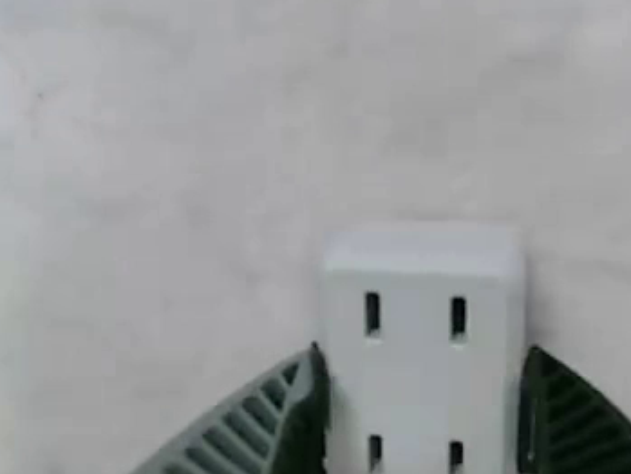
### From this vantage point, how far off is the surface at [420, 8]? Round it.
About 12 cm.

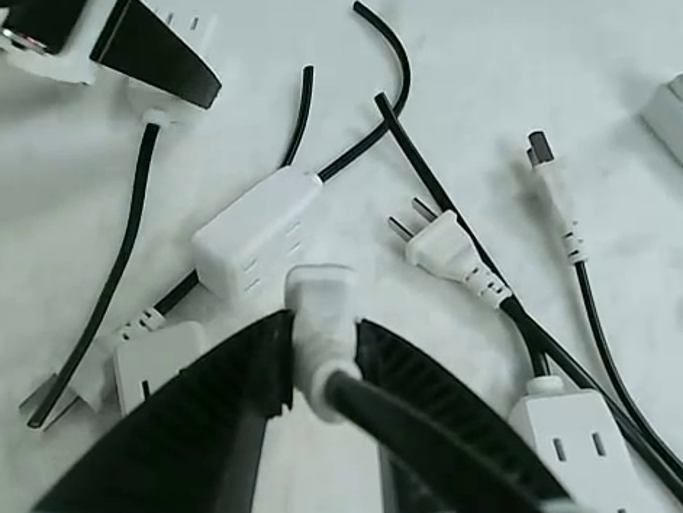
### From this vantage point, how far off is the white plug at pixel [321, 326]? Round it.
About 12 cm.

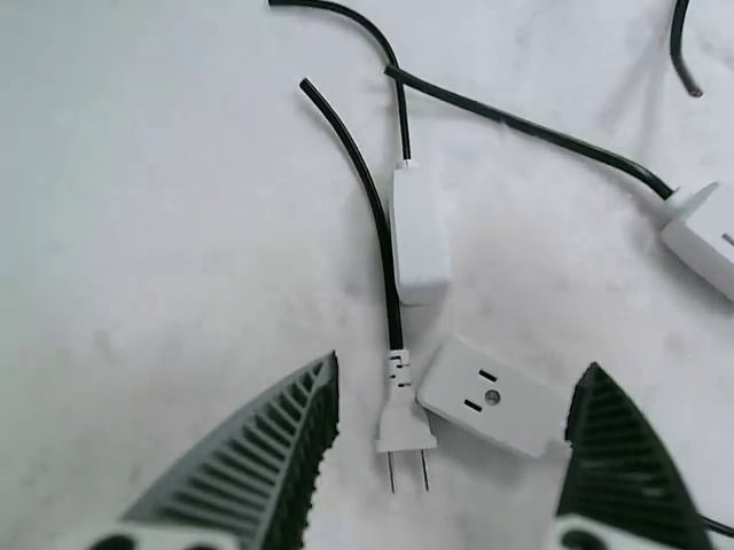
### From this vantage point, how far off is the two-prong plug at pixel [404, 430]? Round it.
About 19 cm.

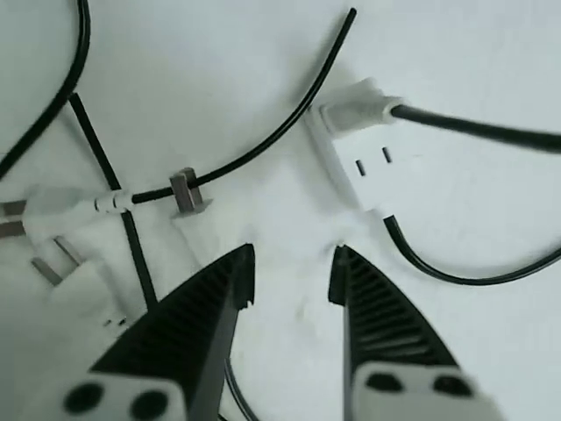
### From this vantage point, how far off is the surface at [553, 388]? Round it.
About 20 cm.

